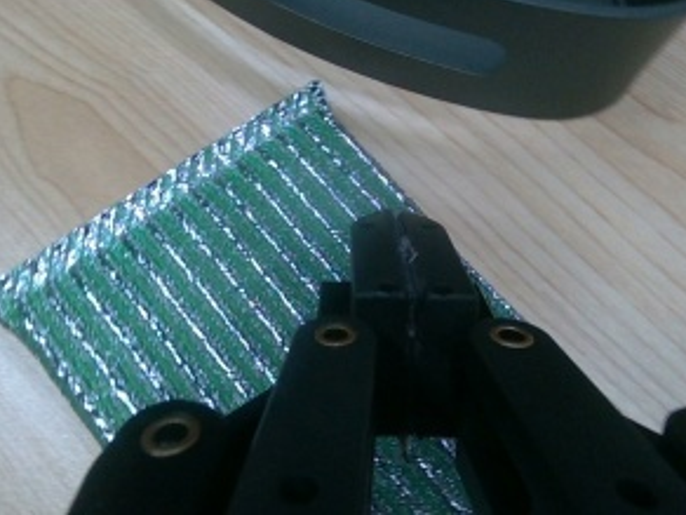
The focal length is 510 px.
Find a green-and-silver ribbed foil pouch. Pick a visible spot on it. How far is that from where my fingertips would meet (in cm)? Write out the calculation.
Where the fingertips would meet: pixel (382, 271), depth ≈ 11.2 cm
Green-and-silver ribbed foil pouch: pixel (158, 306), depth ≈ 12.5 cm
Forward = object depth − fingertip depth = 12.5 − 11.2 = 1.3 cm
Right of the fingertips ≈ -5.4 cm
Down from the fingertips ≈ 1.0 cm
Distance = √(forward² + right² + down²) = √(1.3² + (-5.4)² + 1.0²) = 5.6 cm
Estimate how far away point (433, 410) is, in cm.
8.1
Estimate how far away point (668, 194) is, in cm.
14.5
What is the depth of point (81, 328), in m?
0.12
